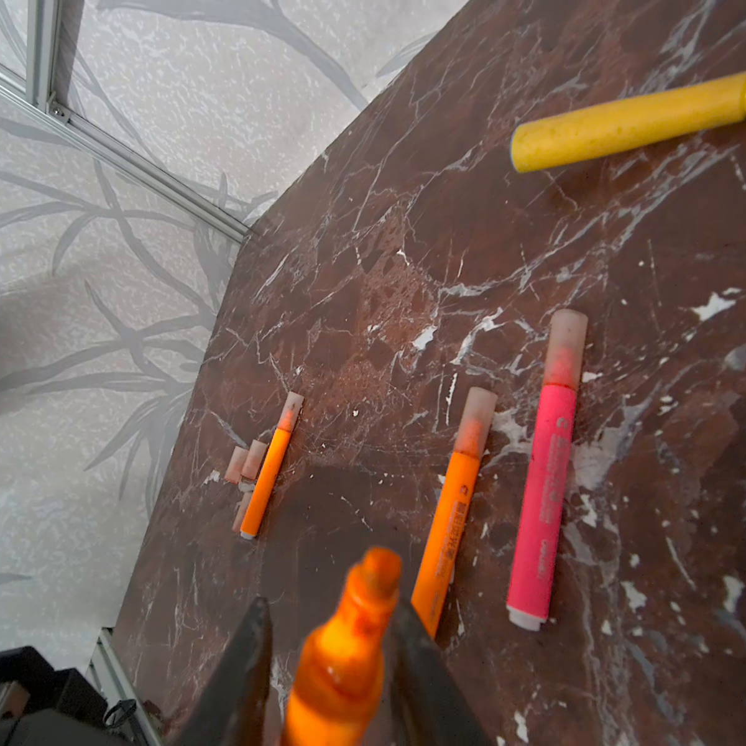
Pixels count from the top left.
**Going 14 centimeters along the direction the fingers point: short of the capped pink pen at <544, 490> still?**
Nope.

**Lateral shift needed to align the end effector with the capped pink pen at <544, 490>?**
9.7 centimeters right, more or less.

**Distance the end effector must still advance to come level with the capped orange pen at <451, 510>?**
About 10.3 centimeters, forward only.

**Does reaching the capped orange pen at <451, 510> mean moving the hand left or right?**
Easy: right.

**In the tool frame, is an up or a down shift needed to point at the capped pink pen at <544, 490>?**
Move down.

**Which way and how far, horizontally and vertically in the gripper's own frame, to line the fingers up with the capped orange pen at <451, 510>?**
Move 6.8 centimeters right and 6.8 centimeters down.

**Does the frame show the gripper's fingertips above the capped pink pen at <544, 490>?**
Nope.

